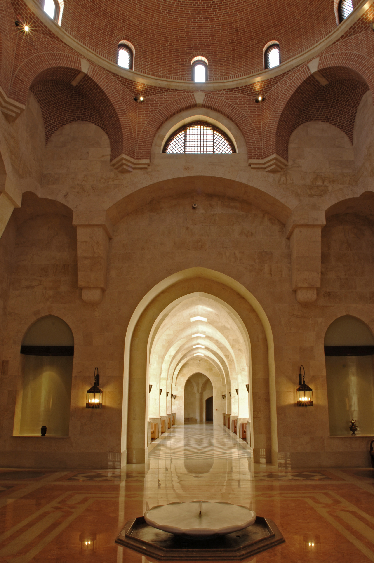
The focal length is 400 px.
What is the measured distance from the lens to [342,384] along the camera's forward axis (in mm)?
11650

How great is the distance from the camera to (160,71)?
41.9 ft

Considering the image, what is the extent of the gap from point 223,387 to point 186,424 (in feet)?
17.0

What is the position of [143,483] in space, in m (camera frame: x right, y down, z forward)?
(-0.97, 4.45, 8.70)

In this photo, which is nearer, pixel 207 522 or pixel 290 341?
pixel 207 522

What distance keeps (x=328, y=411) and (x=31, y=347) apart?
8603 mm

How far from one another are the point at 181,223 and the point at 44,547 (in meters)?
9.07

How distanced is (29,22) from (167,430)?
2146 centimetres

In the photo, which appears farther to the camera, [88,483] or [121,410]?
[121,410]

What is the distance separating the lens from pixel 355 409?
11.5 meters

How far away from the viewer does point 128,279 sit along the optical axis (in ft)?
38.7

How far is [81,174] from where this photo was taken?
466 inches

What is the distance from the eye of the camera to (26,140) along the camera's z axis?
35.7ft

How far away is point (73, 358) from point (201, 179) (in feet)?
20.6

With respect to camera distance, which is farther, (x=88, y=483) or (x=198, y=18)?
(x=198, y=18)

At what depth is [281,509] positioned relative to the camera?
6548 millimetres

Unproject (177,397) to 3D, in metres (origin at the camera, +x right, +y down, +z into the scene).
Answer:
(-0.79, 10.25, 35.05)

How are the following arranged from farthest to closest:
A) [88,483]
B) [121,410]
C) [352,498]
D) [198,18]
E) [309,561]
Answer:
[198,18], [121,410], [88,483], [352,498], [309,561]

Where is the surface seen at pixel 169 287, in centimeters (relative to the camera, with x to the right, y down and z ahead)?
(-55, 21, 1284)

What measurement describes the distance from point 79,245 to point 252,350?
5848 mm

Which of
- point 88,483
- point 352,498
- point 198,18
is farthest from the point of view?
point 198,18

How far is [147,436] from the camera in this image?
12.1 meters

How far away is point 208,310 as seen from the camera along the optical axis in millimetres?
20094
